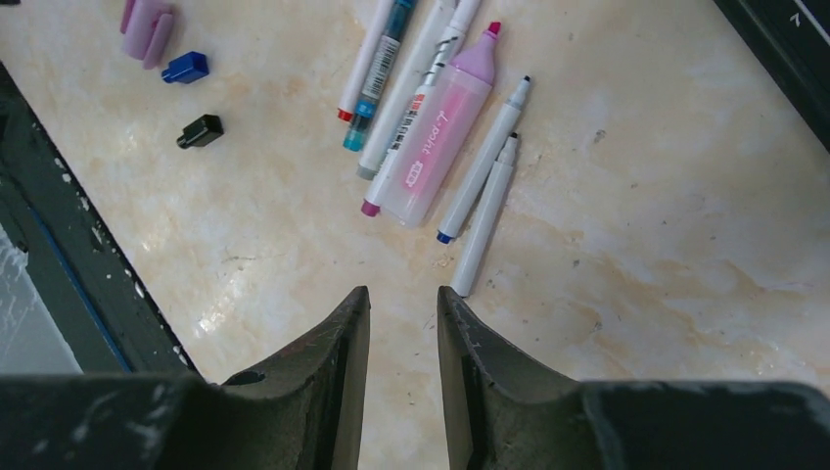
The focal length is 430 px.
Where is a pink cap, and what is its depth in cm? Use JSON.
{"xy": [370, 210], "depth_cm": 22.5}
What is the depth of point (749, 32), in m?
0.140
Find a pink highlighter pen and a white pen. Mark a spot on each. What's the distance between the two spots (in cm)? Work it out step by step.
Pink highlighter pen: pixel (453, 105), depth ≈ 19.3 cm
White pen: pixel (511, 108), depth ≈ 18.8 cm
Offset across the image ≈ 2.5 cm
Depth offset = 19.3 - 18.8 = 0.5 cm
Straight-line distance = sqrt(offset across the image^2 + depth offset^2) = sqrt(2.5^2 + 0.5^2) = 2.5 cm
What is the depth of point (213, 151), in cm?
28.2
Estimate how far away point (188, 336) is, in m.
0.315
